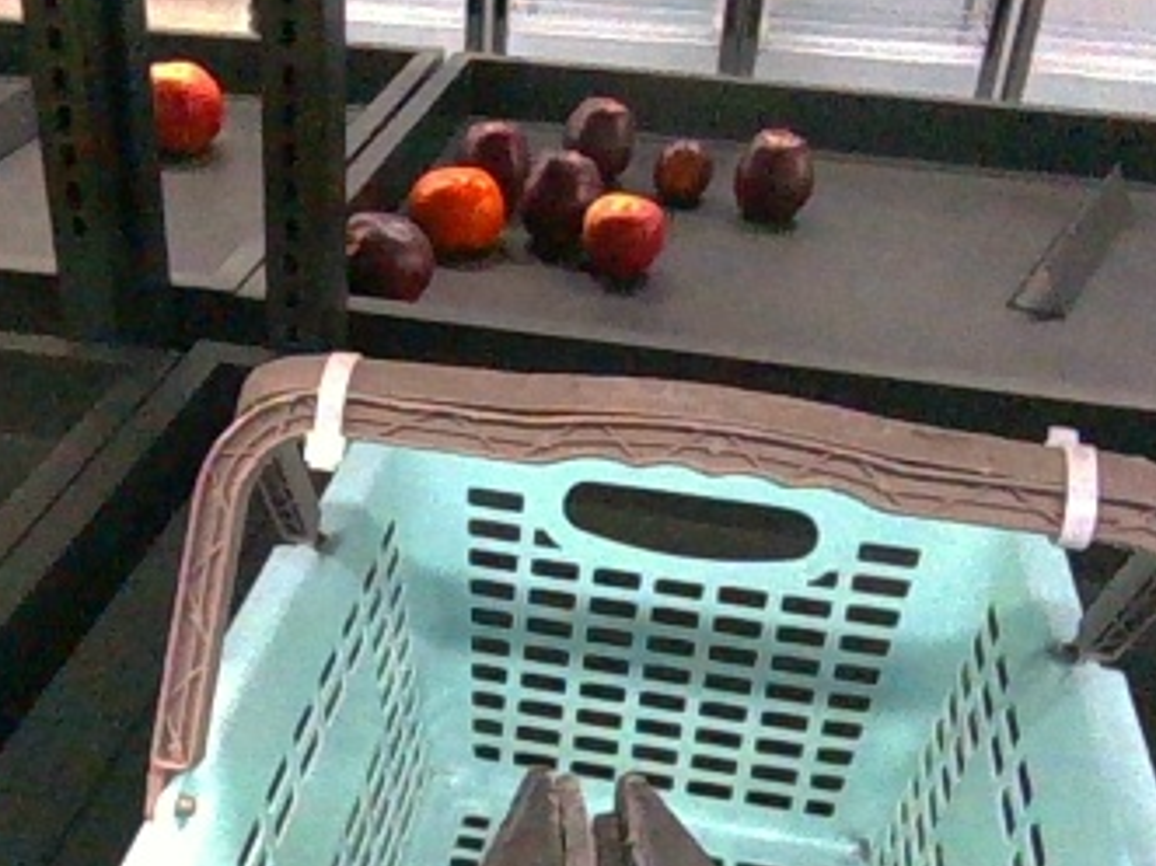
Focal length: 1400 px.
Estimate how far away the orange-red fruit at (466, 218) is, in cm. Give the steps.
Actual size ≈ 8.5 cm
Edges: (434, 172), (488, 249)
Size in the image = √((488 - 434)² + (249 - 172)²) = 94 px
Distance from the camera = focal length × actual size / size in the image = 1400 × 8.5 / 94 = 126.6 cm
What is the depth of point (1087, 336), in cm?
117.1
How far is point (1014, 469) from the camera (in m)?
0.367
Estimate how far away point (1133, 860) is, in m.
0.382
